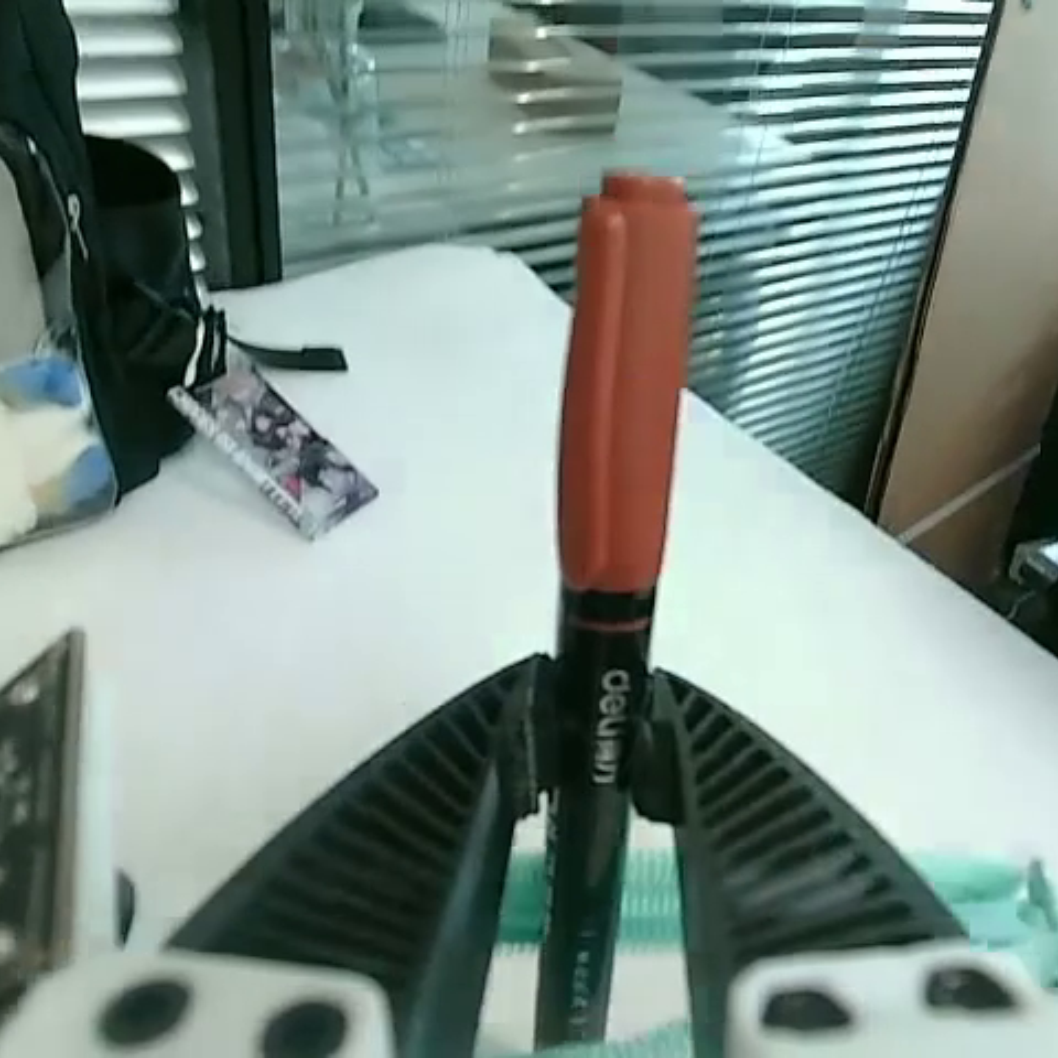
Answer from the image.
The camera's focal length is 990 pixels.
- The small card: how long? [cm] Return JSON.
- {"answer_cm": 9.0}
- Determine the distance from the pen near (616, 530) to the black bag near (133, 219). [cm] Return JSON.
- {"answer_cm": 38.6}
- Which object has the greater depth, the small card or the pen? Return JSON.
- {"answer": "small card"}
- What's the z-distance of the black bag from the camera? [cm] Return JSON.
- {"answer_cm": 41.8}
